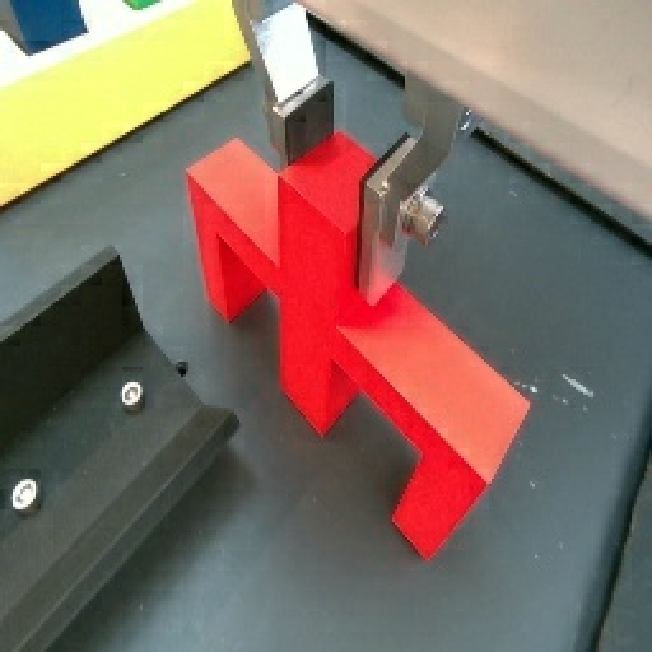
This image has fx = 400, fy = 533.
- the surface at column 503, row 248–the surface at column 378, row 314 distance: 0.166 m
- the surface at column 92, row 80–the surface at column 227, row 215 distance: 0.162 m
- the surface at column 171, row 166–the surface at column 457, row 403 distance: 0.236 m
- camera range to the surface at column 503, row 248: 0.273 m
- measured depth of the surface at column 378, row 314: 0.149 m
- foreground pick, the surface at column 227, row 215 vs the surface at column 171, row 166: the surface at column 227, row 215
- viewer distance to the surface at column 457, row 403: 0.136 m
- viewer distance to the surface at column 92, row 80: 0.254 m
